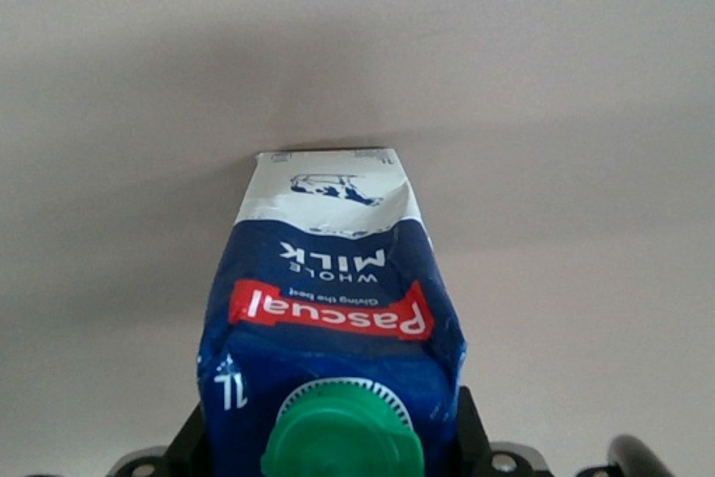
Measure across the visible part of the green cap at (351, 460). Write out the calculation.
Real size ≈ 3.4 cm
Edge pixels: (261, 460), (424, 460)
Size in pixels = 424 - 261 = 163 px
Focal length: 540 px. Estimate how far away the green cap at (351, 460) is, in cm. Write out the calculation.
Distance from the camera = focal length × real size / size in pixels = 540 × 3.4 / 163 = 11.3 cm
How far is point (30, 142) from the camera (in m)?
0.29
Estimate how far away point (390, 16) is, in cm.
27.8
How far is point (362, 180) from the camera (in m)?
0.23
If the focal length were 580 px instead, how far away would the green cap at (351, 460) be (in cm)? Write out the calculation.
Distance from the camera = focal length × real size / size in pixels = 580 × 3.4 / 163 = 12.1 cm
